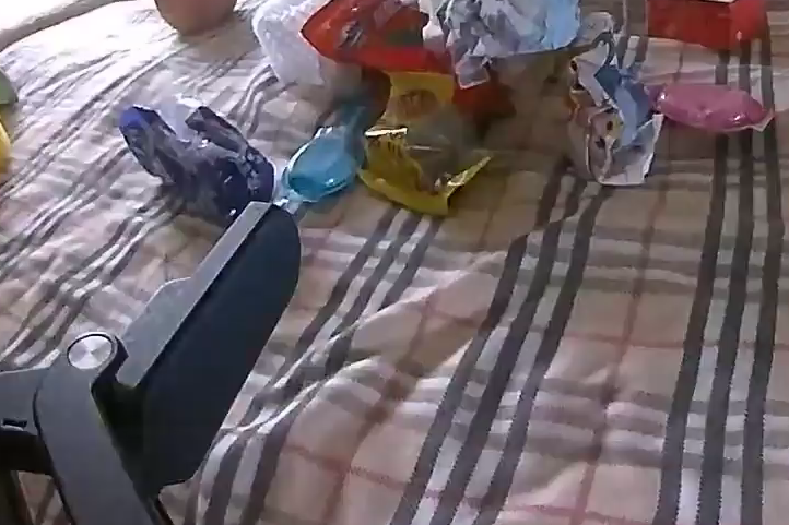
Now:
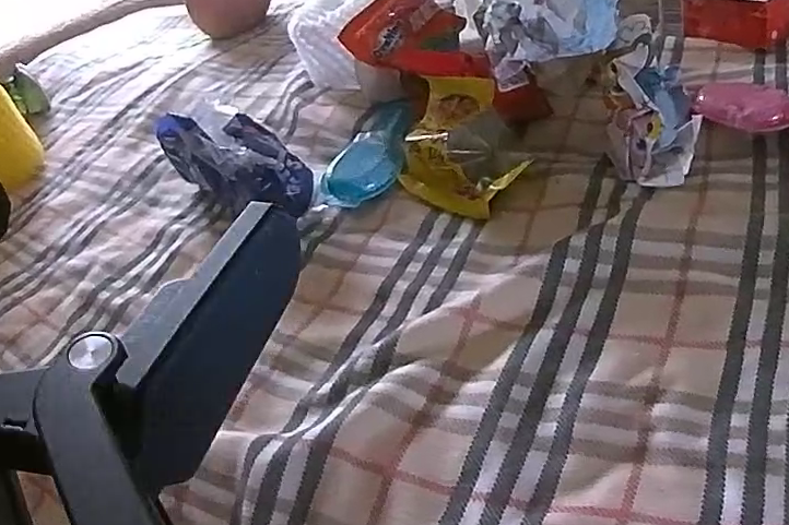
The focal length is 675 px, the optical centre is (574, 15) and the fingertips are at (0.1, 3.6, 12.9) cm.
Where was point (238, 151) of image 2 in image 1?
[200, 144]
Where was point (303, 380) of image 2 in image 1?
[260, 374]
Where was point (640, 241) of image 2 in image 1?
[598, 240]
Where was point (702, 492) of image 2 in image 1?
[657, 493]
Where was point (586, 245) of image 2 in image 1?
[543, 242]
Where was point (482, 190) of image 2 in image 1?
[441, 186]
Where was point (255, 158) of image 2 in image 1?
[216, 152]
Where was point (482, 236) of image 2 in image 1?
[441, 232]
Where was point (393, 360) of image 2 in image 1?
[349, 355]
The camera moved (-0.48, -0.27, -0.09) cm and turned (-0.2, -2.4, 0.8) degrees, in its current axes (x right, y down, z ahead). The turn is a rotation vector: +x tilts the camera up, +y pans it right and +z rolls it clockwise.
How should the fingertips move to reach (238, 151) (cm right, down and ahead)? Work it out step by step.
Same point in image 1: (200, 144)
Lens distortion: too large to triangulate
Depth by eye ~ 32.5 cm
Right of the camera ~ -18.0 cm
Down from the camera ~ 7.3 cm
Offset = (right, down, depth) - fingertips = (-18.0, 7.3, 32.5) - (0.1, 3.6, 12.9) = (-18.1, 3.7, 19.6) cm
Would the fingertips close on that exact spot? no
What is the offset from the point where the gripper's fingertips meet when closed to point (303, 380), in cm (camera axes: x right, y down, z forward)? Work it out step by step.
Same point in image 1: (260, 374)
Lens distortion: too large to triangulate
Depth by eye ~ 22.3 cm
Right of the camera ~ -10.7 cm
Down from the camera ~ 14.5 cm
Offset = (right, down, depth) - fingertips = (-10.7, 14.5, 22.3) - (0.1, 3.6, 12.9) = (-10.8, 10.9, 9.4) cm
Would the fingertips close on that exact spot? no
